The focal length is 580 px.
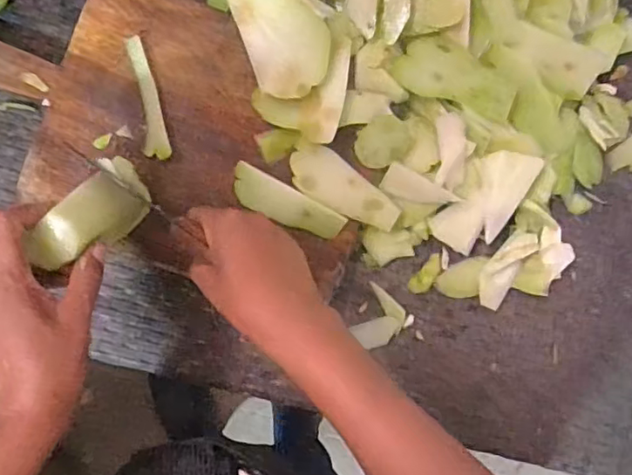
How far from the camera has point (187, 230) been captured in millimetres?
402

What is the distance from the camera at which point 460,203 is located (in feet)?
1.78

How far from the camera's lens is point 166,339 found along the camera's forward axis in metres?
0.53

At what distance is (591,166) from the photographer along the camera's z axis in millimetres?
571

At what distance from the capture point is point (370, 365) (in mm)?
344

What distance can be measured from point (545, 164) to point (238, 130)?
282mm

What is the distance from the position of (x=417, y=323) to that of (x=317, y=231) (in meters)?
0.14

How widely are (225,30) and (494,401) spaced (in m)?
0.43

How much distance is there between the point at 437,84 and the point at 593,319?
10.87 inches

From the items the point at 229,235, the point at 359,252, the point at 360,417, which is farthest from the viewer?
the point at 359,252

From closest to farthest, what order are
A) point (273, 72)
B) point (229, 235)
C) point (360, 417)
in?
point (360, 417) < point (229, 235) < point (273, 72)

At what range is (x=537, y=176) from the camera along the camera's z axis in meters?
0.54

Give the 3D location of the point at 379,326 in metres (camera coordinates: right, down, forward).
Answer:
(0.060, 0.083, 0.550)

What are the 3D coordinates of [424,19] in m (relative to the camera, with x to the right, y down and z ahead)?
(0.096, -0.192, 0.516)

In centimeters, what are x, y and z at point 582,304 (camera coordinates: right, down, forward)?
(26.1, 6.5, 57.4)

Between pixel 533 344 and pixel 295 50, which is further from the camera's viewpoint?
pixel 533 344

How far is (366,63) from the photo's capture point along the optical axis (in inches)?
20.74

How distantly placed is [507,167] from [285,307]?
28.1 centimetres

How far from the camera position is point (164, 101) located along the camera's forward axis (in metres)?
0.52

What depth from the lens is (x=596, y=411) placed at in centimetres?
57.4

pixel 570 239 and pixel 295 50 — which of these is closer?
pixel 295 50

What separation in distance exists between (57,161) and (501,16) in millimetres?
411
